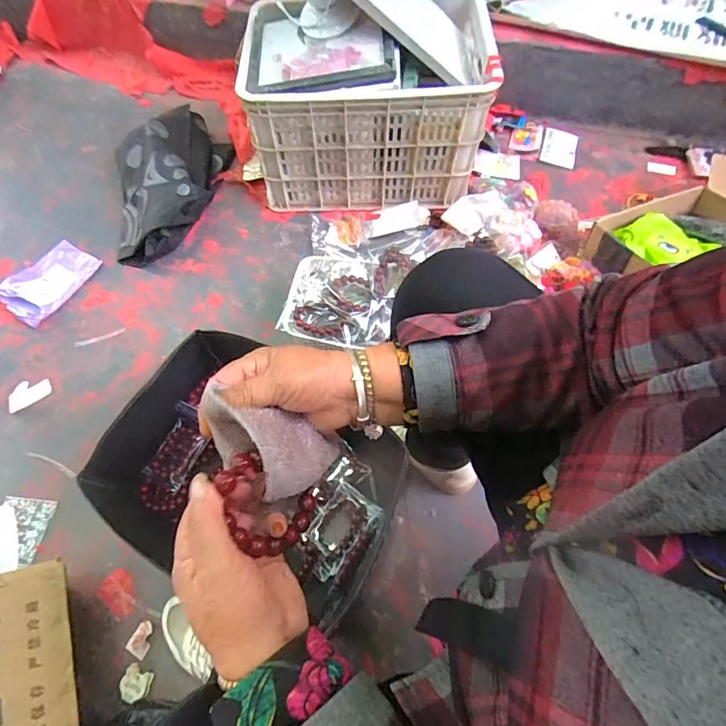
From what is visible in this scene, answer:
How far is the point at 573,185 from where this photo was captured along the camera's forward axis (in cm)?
112.8

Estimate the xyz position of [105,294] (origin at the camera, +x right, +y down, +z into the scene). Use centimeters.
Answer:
(-59.9, -15.9, 97.7)

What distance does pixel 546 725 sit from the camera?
0.692 feet

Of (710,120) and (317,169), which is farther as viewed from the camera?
(710,120)

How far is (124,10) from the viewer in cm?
126.6

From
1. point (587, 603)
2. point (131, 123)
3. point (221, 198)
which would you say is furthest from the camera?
point (131, 123)

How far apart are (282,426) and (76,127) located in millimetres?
1471

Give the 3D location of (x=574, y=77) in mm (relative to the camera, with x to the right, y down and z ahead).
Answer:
(534, -729, 1127)

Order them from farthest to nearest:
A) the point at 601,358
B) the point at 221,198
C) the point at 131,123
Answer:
the point at 131,123, the point at 221,198, the point at 601,358

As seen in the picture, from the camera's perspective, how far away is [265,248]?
103.7 cm

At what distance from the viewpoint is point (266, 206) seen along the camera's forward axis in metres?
1.091

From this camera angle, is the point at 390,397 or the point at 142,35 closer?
the point at 390,397

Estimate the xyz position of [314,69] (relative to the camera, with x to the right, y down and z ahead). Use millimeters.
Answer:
(-96, -576, 833)

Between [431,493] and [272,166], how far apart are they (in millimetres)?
764

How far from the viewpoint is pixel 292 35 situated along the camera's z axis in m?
0.878

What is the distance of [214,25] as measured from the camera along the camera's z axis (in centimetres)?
124.8

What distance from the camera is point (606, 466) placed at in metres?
0.256

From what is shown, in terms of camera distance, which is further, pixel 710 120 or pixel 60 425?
pixel 710 120

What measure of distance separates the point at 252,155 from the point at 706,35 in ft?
3.700

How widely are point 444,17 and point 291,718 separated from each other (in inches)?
47.75

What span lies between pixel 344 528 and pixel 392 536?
0.094 m

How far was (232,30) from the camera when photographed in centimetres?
124.4

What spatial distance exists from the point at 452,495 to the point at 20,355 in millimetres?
940
